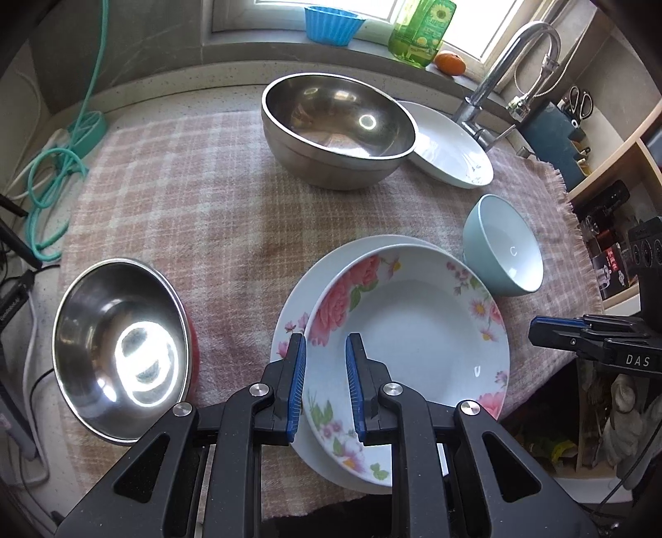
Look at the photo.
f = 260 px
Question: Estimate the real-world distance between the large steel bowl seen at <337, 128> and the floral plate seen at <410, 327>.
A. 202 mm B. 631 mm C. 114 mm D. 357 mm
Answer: A

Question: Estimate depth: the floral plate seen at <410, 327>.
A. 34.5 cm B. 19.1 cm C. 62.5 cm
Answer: B

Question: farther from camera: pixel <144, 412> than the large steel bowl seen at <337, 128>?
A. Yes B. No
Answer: B

